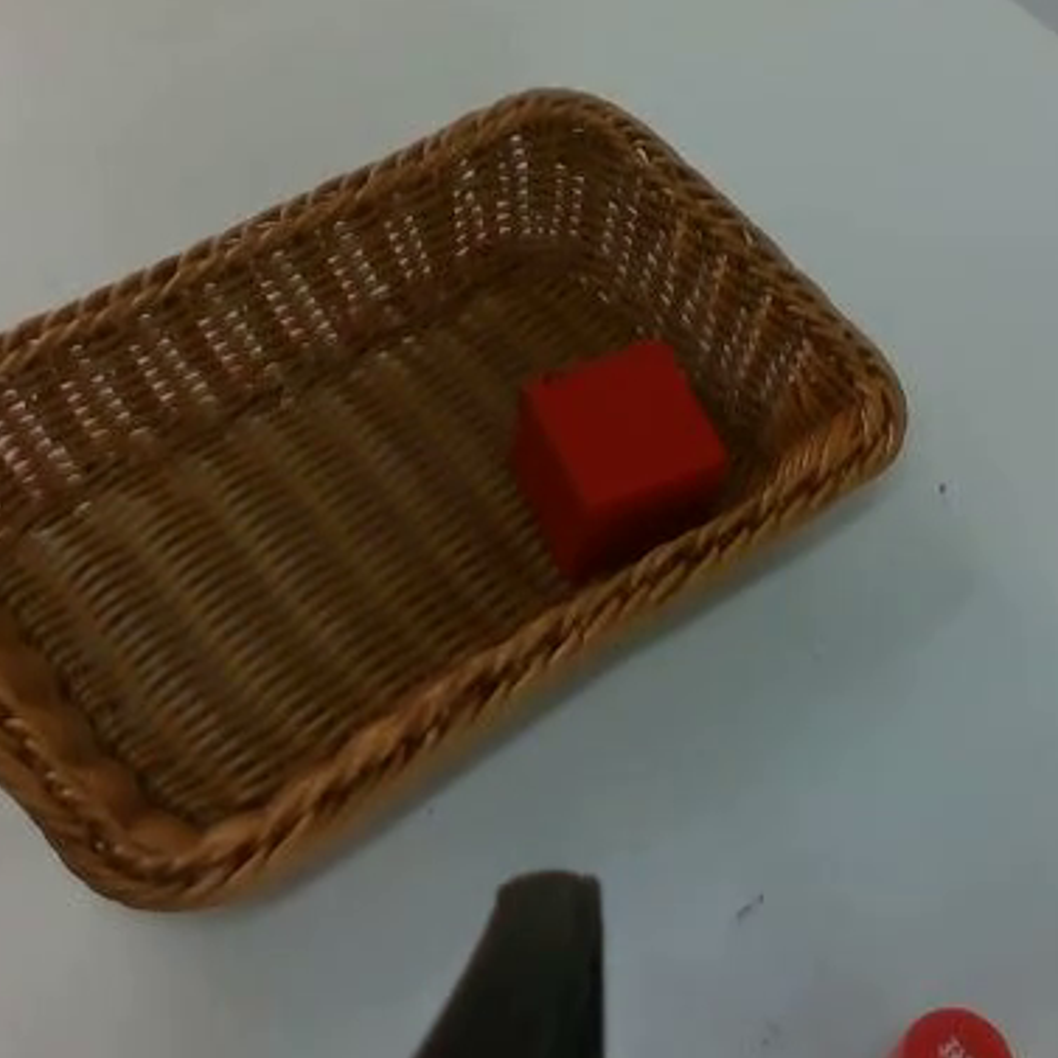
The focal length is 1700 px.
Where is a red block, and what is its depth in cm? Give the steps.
Location: (618, 458)
Endpoints: (527, 496), (701, 413)
Span in the image = √((701 − 527)² + (496 − 413)²) = 193 px
Physical span ≈ 6.3 cm
Depth = focal length × physical span ÷ span in the image = 1700 × 6.3 ÷ 193 = 55.5 cm
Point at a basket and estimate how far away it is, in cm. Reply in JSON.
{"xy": [195, 537], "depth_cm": 54.6}
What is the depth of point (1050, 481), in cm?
60.6
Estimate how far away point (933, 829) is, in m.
0.526
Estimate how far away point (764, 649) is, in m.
0.557
